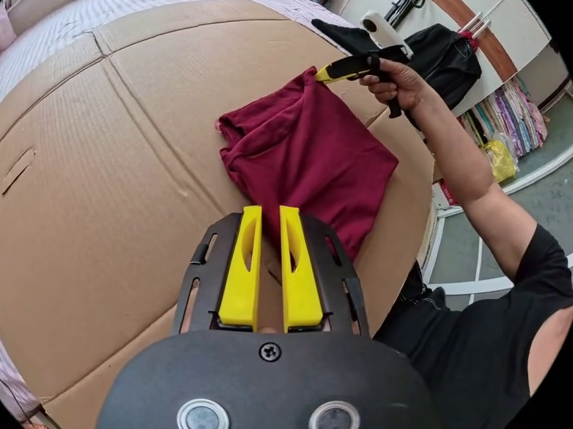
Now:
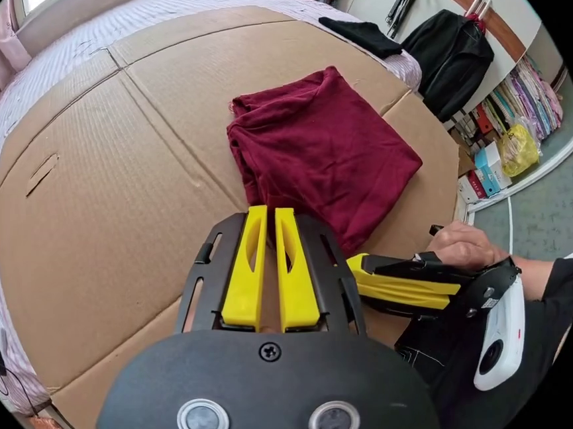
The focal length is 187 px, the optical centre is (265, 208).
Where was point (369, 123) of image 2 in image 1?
[354, 133]
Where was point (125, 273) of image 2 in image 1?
[113, 284]
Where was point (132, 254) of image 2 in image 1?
[119, 265]
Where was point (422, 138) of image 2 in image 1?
[401, 151]
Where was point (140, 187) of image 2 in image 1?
[125, 194]
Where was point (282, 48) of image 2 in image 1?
[274, 49]
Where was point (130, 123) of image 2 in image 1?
[112, 120]
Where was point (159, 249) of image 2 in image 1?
[147, 260]
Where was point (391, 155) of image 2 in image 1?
[372, 170]
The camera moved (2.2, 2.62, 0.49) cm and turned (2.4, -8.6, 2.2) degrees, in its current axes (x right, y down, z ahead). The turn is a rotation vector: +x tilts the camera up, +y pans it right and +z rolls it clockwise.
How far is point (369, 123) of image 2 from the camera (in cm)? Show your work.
Match in image 1: (354, 133)
Lens distortion: too large to triangulate
Depth by eye ≈ 30.2 cm
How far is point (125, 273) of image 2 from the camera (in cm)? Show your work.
Match in image 1: (113, 284)
Lens distortion: too large to triangulate
Depth by eye ≈ 18.8 cm
